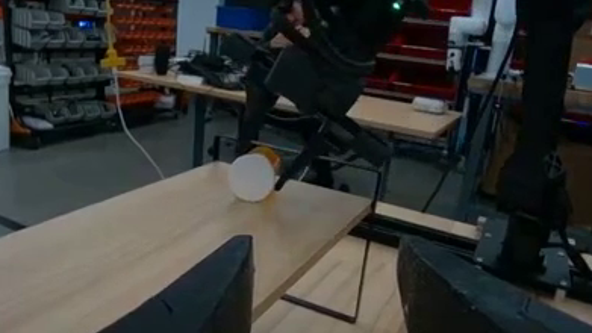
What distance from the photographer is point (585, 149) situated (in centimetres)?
236.5

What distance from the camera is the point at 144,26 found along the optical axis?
466.0 centimetres

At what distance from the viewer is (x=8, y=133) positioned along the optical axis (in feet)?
11.83

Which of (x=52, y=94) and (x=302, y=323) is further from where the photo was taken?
(x=52, y=94)

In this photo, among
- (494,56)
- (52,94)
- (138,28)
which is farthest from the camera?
(138,28)

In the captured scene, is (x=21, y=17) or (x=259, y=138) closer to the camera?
(x=259, y=138)

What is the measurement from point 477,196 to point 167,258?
8.145 feet

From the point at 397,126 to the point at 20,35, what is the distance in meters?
3.02

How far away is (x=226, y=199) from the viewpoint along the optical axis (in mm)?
480

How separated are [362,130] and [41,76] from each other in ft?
13.14

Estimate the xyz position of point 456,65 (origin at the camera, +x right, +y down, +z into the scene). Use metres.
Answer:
(0.803, -0.504, 2.475)

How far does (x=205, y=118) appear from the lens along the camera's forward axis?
296.1cm

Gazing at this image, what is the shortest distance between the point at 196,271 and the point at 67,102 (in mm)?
4436

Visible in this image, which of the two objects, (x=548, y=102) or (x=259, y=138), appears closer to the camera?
(x=259, y=138)

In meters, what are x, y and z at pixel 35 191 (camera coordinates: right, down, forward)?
(-1.587, 0.153, 2.941)

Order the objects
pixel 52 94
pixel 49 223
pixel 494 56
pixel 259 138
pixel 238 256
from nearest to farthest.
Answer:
pixel 238 256 < pixel 49 223 < pixel 259 138 < pixel 494 56 < pixel 52 94

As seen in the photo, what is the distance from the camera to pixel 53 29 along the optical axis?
149.56 inches

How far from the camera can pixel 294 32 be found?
1.321 ft

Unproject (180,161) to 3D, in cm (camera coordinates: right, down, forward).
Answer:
(-87.0, -3.8, 368.7)

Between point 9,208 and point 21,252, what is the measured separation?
2.73 m

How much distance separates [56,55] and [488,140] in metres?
3.32

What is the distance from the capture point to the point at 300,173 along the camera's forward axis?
0.49 metres

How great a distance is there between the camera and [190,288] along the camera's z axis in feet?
0.25
